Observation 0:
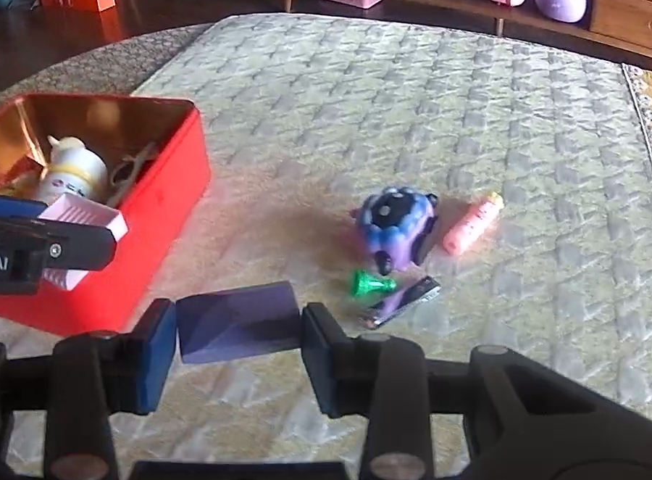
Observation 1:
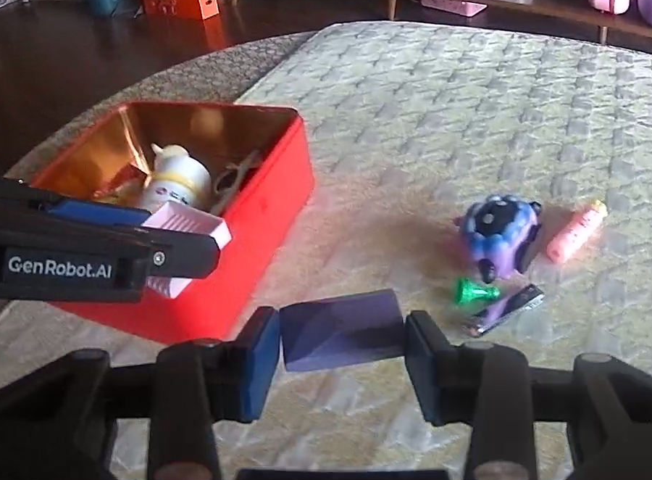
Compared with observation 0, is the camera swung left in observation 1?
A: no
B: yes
B

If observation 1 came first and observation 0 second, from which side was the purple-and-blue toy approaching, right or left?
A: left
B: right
B

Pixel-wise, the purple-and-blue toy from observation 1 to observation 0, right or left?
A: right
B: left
B

